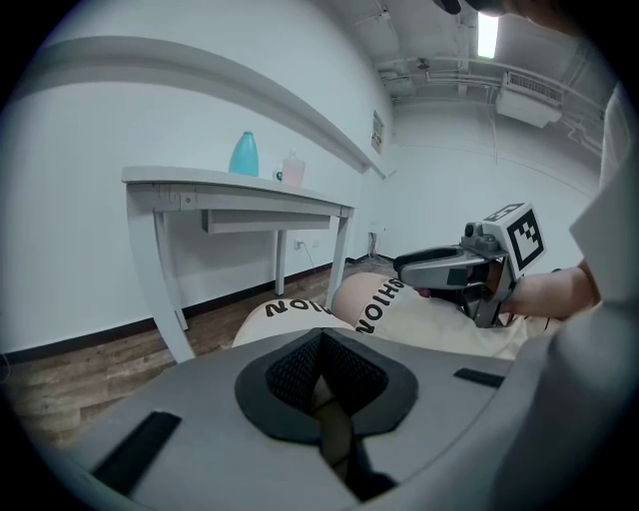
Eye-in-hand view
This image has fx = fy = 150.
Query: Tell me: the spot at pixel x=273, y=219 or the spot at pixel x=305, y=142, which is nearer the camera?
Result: the spot at pixel x=273, y=219
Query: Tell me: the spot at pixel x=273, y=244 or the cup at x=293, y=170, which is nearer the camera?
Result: the cup at x=293, y=170
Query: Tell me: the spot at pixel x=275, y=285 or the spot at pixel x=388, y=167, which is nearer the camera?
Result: the spot at pixel x=275, y=285
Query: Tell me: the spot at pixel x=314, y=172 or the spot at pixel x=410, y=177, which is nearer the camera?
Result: the spot at pixel x=314, y=172
